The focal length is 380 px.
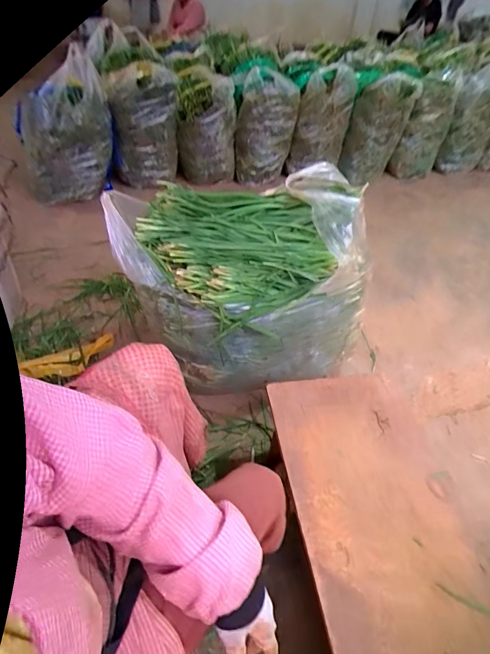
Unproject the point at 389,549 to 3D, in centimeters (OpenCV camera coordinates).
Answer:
(22.0, 33.9, 58.0)

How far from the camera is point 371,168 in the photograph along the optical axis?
2.002m

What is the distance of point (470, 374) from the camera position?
118.1 centimetres

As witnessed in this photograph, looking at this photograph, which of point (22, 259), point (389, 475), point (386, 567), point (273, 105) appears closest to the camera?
point (386, 567)

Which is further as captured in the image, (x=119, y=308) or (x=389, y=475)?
(x=119, y=308)

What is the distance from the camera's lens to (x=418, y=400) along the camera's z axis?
111.0 cm

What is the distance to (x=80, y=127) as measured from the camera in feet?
4.955

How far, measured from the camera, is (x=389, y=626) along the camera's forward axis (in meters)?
0.509

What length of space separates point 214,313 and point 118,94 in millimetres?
1362

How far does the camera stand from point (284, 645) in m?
0.724

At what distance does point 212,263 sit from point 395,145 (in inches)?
64.95

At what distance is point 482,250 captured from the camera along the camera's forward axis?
1638 mm

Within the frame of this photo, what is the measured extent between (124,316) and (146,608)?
0.968m

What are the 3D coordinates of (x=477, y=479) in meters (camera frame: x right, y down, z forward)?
(0.565, 0.372, 0.929)

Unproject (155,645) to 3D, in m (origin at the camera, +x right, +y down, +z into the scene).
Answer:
(-0.093, 0.330, 0.396)

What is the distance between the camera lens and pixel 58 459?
29.6 cm

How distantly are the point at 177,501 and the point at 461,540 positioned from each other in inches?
18.71

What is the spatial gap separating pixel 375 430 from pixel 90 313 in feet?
3.147

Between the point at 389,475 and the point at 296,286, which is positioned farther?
the point at 296,286

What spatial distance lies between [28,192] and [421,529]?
1835 millimetres

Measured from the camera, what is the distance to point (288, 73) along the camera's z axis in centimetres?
184.1

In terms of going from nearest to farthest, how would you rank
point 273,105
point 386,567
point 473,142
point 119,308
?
1. point 386,567
2. point 119,308
3. point 273,105
4. point 473,142

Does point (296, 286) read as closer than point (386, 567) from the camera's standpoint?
No
